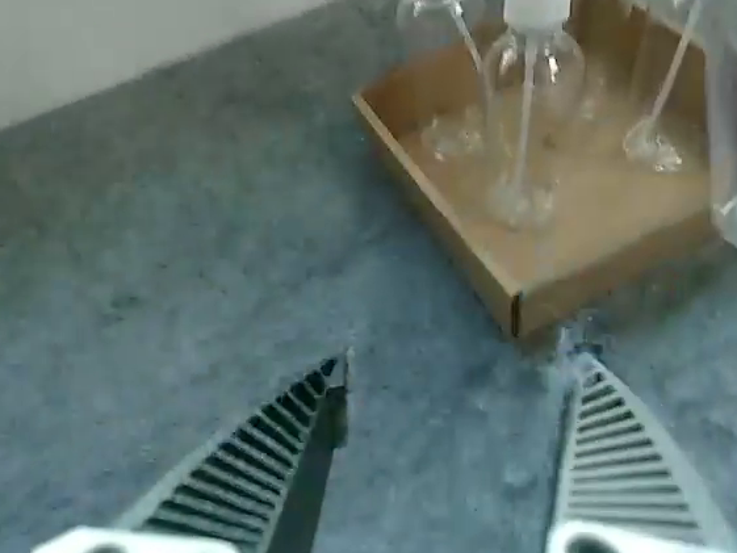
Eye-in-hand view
Give the depth of the box at pixel <608, 276> relative to the camera.
A) 16.1 cm
B) 10.4 cm
C) 24.9 cm
D) 6.7 cm
=> C
Estimate how far pixel <509, 271> lies from pixel <354, 508> in the physical scene.
A) 19.8 cm
B) 12.6 cm
C) 30.9 cm
=> B
From the camera's point of view, is pixel <427, 268> or pixel <149, 209> farther away?
A) pixel <149, 209>
B) pixel <427, 268>
=> A
Give me the depth of pixel <536, 322>.
A) 251.0 cm
B) 25.3 cm
C) 54.3 cm
D) 116.8 cm
=> B
Pixel <390, 74> is how far from the camera?
A) 22.0 cm
B) 31.3 cm
C) 15.5 cm
=> B
Estimate the distance between the camera and pixel <509, 271>.
A) 16.9 cm
B) 46.0 cm
C) 27.8 cm
=> C
Report the depth value at pixel <354, 508>.
A) 49.6 cm
B) 23.6 cm
=> B
